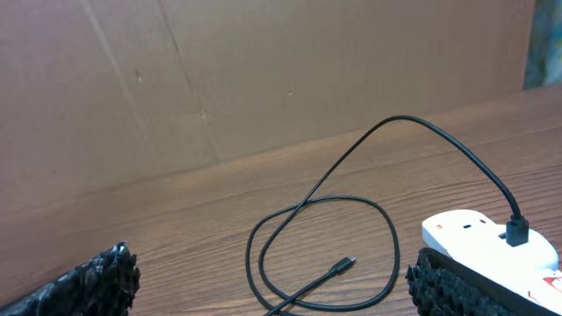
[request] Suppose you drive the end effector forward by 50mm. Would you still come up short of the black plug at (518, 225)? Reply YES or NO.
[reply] YES
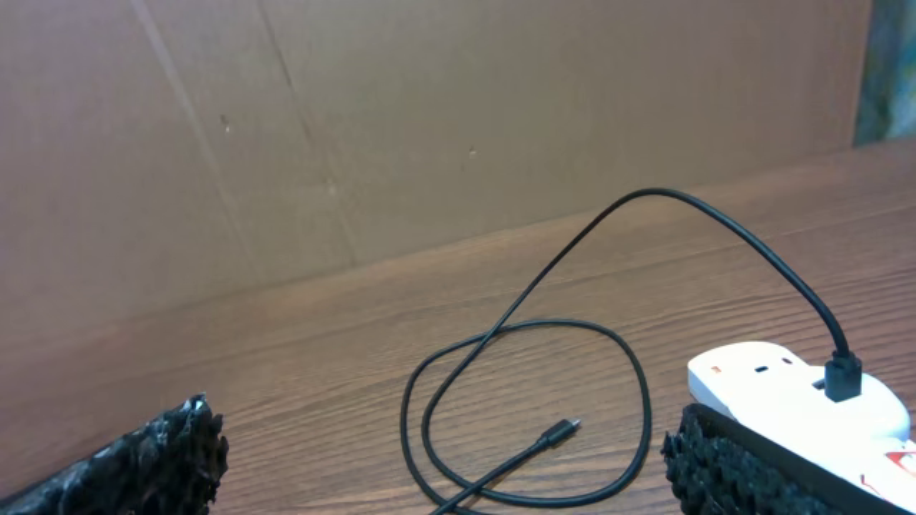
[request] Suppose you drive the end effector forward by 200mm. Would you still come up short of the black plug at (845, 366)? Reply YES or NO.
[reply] NO
